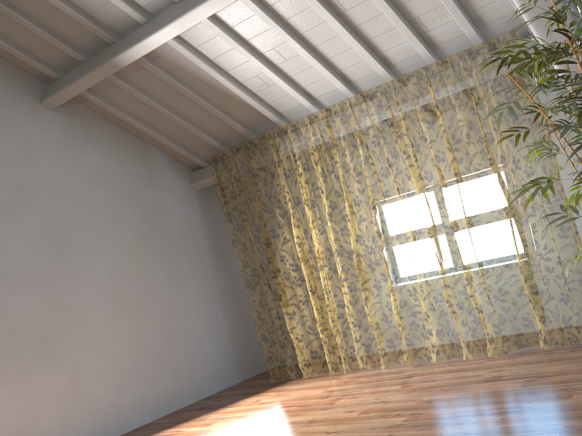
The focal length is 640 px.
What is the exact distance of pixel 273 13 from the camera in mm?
5273

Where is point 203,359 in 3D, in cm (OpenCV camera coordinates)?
(-96, 156, 701)

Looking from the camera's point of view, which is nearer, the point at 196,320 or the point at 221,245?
the point at 196,320

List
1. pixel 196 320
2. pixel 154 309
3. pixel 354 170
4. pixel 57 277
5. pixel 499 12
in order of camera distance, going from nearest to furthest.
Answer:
pixel 499 12 < pixel 57 277 < pixel 154 309 < pixel 196 320 < pixel 354 170

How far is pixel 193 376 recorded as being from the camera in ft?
22.4

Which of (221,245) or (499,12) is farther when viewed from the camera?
(221,245)

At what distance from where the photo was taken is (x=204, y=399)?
6772mm

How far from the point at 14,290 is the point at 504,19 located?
4708 mm

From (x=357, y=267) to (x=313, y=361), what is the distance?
704 cm

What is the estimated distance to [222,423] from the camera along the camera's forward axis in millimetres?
5370

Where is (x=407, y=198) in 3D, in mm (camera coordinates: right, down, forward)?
(2631, -431, 14444)

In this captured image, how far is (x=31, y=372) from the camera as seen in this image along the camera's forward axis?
17.7ft

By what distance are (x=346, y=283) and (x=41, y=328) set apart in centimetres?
1054

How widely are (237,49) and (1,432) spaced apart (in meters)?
3.73

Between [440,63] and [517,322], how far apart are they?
214 inches

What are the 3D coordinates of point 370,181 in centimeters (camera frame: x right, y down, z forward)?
(187, -85, 1495)

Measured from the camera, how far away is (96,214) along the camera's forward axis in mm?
6330

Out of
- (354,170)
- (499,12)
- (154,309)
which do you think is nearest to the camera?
(499,12)

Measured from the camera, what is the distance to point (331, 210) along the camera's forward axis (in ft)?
51.7

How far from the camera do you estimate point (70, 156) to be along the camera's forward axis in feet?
20.5

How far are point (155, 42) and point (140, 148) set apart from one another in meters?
1.97

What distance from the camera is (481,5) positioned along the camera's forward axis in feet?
16.8
